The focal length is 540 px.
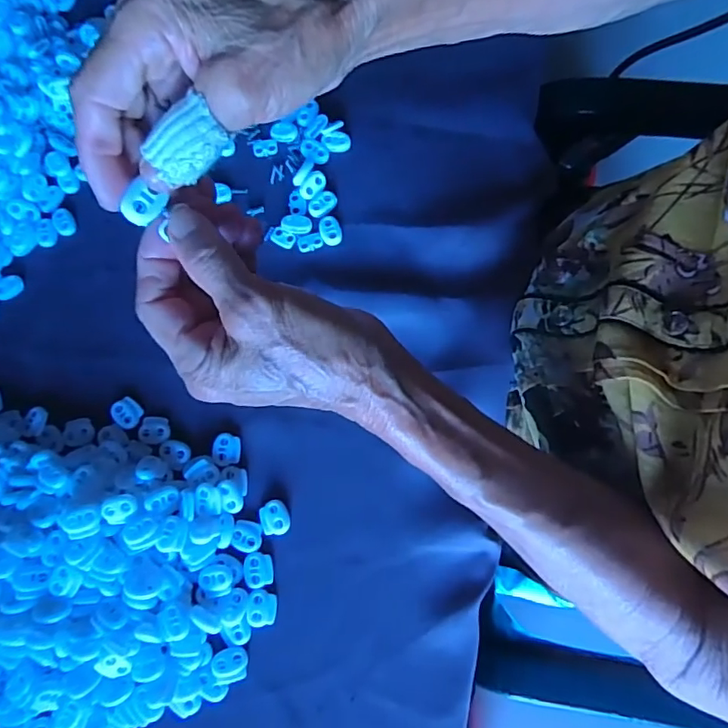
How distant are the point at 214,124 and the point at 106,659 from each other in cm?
31.3

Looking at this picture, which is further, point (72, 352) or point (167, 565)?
point (72, 352)

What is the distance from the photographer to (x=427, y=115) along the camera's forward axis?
1.357 feet

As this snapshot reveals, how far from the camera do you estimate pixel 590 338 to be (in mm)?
314

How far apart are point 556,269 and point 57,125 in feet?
1.283

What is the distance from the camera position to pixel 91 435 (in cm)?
37.8

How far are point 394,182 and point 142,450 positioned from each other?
0.869 ft

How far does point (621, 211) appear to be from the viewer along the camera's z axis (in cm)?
32.5

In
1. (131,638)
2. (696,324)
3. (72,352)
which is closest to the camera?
(696,324)

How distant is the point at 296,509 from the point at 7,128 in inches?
13.97

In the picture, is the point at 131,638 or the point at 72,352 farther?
the point at 72,352

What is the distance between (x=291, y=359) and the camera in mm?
215

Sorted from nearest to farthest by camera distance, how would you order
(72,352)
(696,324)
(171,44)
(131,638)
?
(171,44) → (696,324) → (131,638) → (72,352)

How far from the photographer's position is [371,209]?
403 mm

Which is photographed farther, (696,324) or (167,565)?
(167,565)

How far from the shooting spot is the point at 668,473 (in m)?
0.268

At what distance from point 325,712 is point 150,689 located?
10.7 cm

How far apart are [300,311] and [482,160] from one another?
0.256 meters

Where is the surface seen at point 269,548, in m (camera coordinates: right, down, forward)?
(-0.062, 0.121, 0.356)

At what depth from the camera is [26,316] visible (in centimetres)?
40.4

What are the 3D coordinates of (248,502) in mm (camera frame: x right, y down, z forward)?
(-78, 93, 363)

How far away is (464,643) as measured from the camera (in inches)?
13.29

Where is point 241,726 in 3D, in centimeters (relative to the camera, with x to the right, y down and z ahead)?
(-7.6, 22.4, 33.4)
